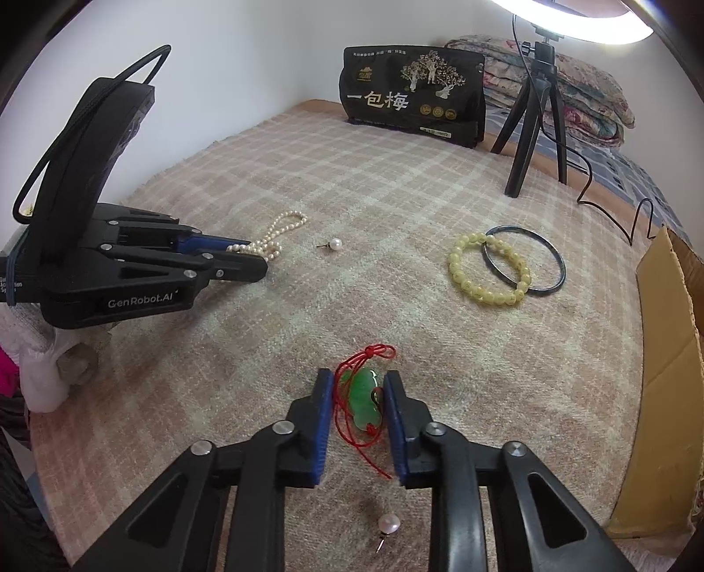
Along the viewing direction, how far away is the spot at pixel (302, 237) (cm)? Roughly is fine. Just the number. 20
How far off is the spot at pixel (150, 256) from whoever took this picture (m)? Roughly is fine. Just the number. 0.10
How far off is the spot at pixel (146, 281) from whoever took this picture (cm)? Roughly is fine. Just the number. 9
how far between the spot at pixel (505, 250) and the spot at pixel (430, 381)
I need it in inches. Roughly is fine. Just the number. 5
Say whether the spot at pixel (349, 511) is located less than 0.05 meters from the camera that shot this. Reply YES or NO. NO
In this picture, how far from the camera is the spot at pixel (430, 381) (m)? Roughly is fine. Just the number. 0.12
